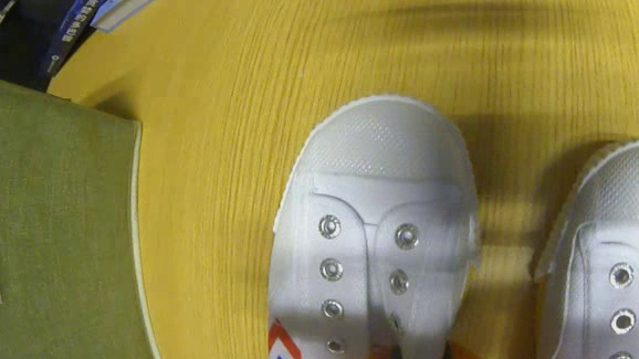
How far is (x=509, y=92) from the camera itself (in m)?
0.158

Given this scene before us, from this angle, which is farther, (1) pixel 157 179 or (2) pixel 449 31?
(1) pixel 157 179

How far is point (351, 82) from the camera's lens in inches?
8.06

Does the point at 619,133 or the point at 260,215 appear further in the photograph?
the point at 260,215

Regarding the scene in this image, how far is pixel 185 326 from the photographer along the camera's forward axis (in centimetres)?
24.8

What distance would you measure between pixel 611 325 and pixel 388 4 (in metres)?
0.229

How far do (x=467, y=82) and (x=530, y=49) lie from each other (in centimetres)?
4.1

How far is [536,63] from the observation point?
15.3 centimetres

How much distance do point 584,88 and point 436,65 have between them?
80mm

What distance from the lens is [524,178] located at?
14.7 cm

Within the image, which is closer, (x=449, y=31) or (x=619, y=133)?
(x=619, y=133)

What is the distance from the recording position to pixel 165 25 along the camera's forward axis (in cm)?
32.2

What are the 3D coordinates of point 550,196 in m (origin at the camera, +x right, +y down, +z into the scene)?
(0.103, 0.007, 0.139)

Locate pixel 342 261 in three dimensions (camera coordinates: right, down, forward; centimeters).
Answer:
(0.8, 3.7, 14.0)

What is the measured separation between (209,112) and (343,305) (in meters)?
0.187

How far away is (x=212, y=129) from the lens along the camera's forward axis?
0.824 ft

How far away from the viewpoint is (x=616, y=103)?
0.424 feet

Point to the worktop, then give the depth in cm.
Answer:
[548, 18], 15.3 cm
